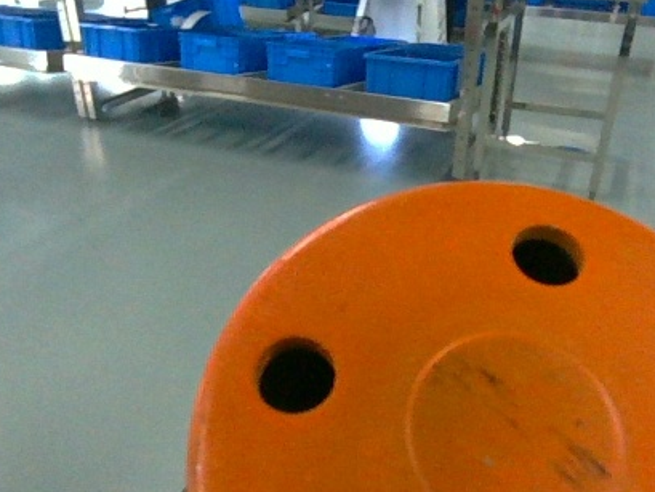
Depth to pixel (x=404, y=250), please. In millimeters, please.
88
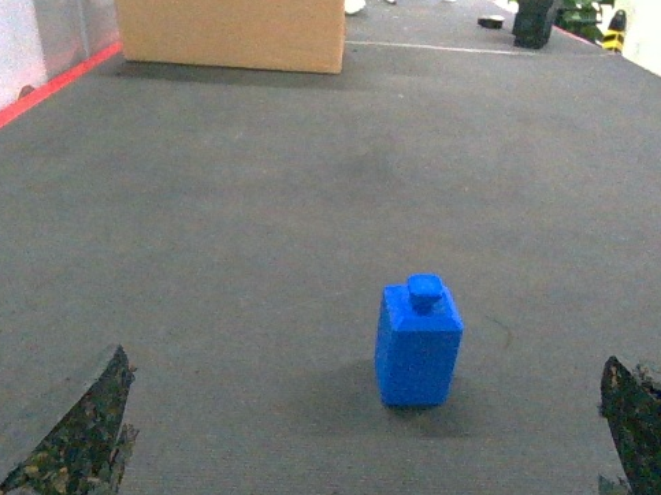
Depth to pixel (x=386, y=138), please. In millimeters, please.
838
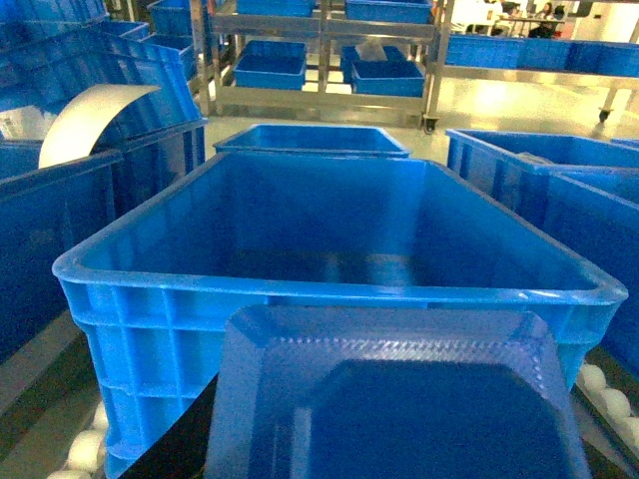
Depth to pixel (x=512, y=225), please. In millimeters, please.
338
